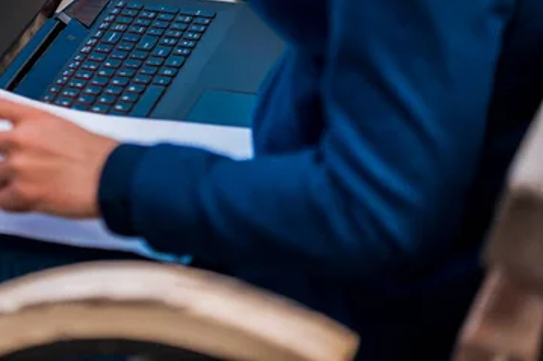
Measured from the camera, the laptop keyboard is 150.8 centimetres away.
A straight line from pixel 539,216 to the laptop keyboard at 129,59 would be 67.2 centimetres long.
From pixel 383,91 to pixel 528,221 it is 17.4 centimetres.
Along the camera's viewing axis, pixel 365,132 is 104.1 centimetres out.
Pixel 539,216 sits 87.1 centimetres from the camera.
